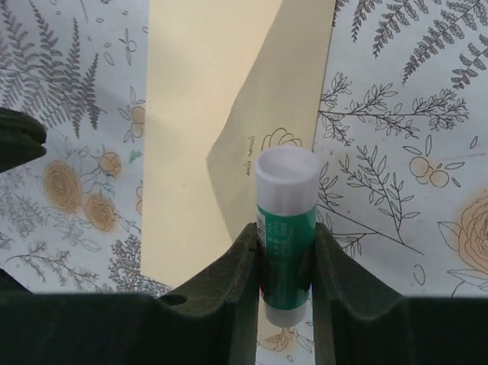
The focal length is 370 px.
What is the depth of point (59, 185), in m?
0.272
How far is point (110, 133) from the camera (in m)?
0.242
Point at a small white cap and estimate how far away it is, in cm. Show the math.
Location: (282, 318)
Edges: (266, 315), (304, 315)
Apparent size = 304 - 266 = 38 px
Physical size ≈ 1.5 cm
Depth = focal length · physical size / apparent size = 370 · 1.5 / 38 = 14.6 cm
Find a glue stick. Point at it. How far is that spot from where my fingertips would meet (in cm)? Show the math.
Where the fingertips would meet: at (288, 230), depth ≈ 14.9 cm
Glue stick: at (287, 169), depth ≈ 10.3 cm
Forward = object depth - fingertip depth = 10.3 - 14.9 = -4.6 cm
Right of the fingertips ≈ 0.0 cm
Down from the fingertips ≈ -2.3 cm
Distance = √(forward² + right² + down²) = √((-4.6)² + 0.0² + (-2.3)²) = 5.1 cm
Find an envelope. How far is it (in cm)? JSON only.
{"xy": [215, 5], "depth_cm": 19.5}
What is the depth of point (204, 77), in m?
0.206
